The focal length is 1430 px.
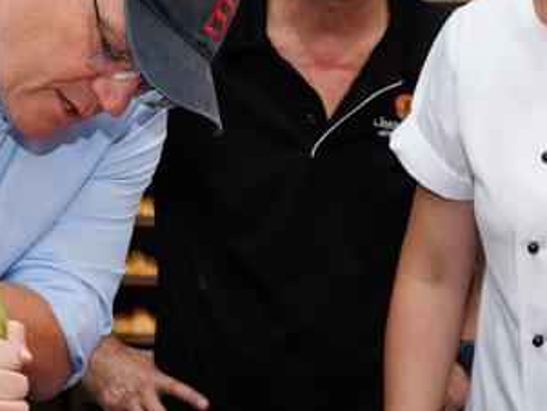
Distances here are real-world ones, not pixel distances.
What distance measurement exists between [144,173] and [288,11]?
0.59m

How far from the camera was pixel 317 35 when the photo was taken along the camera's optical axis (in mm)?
2387

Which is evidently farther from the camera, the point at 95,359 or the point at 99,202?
the point at 95,359

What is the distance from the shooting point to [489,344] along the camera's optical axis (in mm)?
2065

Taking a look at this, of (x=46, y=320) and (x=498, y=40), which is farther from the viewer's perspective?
(x=498, y=40)

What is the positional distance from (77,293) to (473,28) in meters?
0.72

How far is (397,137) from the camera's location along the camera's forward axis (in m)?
2.12

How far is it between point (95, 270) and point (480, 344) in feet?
1.98

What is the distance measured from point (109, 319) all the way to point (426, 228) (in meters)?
0.50

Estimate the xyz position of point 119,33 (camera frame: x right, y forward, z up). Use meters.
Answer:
(-0.16, 1.49, 0.18)

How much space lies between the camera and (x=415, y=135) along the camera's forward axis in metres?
2.10

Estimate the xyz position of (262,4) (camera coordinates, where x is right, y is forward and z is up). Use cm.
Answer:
(-2, 240, 34)

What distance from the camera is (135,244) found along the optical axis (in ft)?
11.9

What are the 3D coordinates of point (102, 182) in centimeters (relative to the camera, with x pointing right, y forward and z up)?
(-22, 186, 3)

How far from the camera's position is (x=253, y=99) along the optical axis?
7.62ft

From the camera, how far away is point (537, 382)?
6.45 ft

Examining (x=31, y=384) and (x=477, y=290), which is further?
(x=477, y=290)

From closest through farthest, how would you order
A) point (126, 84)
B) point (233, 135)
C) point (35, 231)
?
1. point (126, 84)
2. point (35, 231)
3. point (233, 135)

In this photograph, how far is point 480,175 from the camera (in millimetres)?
2003

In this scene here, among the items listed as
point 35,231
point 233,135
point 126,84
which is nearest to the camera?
point 126,84

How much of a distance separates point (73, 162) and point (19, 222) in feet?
0.34

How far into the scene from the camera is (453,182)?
2068 millimetres

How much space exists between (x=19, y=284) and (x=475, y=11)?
804 millimetres
